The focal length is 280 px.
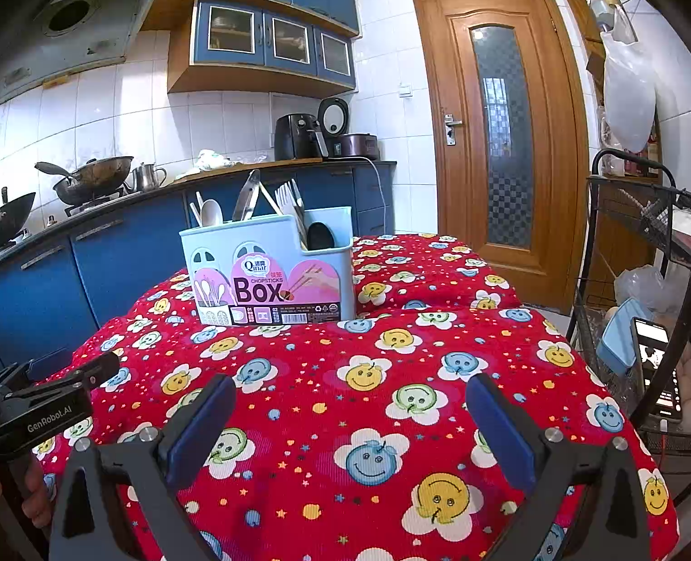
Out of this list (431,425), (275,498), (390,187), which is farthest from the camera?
(390,187)

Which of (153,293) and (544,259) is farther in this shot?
(544,259)

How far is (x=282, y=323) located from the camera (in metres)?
0.284

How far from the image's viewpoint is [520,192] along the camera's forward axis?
1189 mm

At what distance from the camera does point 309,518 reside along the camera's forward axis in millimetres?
95

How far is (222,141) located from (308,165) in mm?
567

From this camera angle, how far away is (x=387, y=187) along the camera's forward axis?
1589 mm

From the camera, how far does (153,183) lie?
3.029 feet

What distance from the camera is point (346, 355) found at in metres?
0.217

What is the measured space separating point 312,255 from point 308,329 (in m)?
0.070

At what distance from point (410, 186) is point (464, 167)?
1.194ft

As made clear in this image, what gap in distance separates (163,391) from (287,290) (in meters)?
0.154

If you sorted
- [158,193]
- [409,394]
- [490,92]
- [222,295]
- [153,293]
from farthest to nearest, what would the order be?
[490,92], [158,193], [153,293], [222,295], [409,394]

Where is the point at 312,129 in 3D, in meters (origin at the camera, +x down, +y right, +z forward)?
(-0.763, -0.167, 1.256)

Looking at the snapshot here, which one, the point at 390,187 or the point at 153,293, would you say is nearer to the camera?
the point at 153,293

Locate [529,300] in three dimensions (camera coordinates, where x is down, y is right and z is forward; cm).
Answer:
(10.2, 104.2, 132.8)

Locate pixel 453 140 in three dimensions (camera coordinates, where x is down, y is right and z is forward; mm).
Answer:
(-769, 575, 1297)

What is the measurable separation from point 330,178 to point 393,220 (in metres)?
0.634

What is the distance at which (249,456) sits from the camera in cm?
13.0

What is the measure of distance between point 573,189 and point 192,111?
1926mm

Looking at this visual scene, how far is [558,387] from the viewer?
0.472 ft

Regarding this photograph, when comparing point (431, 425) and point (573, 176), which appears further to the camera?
point (573, 176)

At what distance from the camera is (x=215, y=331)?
10.73 inches
